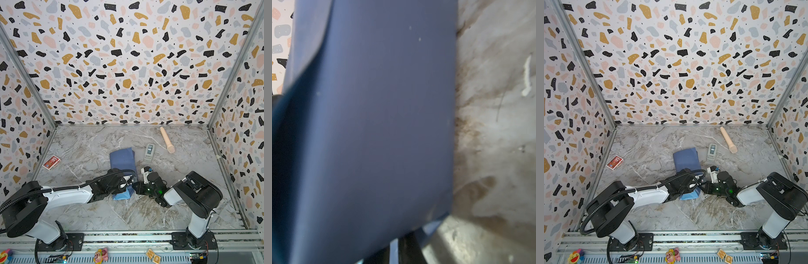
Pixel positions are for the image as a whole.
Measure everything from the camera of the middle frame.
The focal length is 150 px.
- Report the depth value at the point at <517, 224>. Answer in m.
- 0.068 metres
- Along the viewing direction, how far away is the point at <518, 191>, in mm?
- 69 millimetres
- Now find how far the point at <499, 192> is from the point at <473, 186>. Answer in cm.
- 1.1 centimetres
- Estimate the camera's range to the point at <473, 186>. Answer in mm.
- 82 millimetres
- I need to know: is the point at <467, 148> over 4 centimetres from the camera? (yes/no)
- yes
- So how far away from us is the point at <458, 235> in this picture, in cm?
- 8.3 centimetres
